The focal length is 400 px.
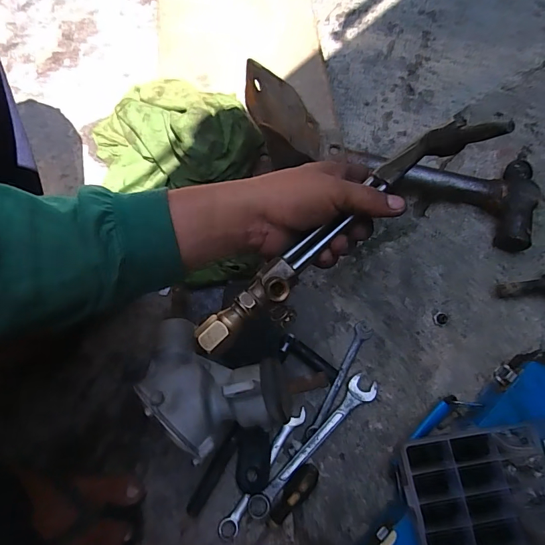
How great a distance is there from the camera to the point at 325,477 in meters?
0.465

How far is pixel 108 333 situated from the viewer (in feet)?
1.732

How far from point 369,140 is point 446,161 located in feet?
0.395

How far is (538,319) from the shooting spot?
0.511m

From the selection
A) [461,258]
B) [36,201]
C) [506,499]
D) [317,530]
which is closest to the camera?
[36,201]

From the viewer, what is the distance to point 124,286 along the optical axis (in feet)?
0.966

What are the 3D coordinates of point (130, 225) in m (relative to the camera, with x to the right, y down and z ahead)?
(-0.103, -0.034, 0.291)

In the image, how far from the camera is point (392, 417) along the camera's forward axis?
48.4 cm

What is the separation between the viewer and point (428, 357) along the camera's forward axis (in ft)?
1.637

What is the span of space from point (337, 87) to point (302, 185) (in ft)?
1.443

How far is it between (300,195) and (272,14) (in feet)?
1.713

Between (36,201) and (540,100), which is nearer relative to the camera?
(36,201)

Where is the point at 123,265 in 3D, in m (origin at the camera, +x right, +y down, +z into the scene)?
(-0.107, -0.005, 0.288)

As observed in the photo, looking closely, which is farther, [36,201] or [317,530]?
[317,530]

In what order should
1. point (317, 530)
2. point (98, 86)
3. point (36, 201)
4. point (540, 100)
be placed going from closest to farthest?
point (36, 201)
point (317, 530)
point (540, 100)
point (98, 86)

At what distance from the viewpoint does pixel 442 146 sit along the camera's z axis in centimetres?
32.5

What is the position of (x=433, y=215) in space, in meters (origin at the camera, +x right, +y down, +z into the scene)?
(0.231, -0.082, 0.576)

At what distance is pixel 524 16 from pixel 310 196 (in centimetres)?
71.6

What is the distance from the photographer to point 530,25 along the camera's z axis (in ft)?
2.315

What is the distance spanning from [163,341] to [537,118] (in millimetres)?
608

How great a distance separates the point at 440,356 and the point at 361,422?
0.413ft

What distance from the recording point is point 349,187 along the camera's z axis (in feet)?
1.005

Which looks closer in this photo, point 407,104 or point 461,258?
point 461,258
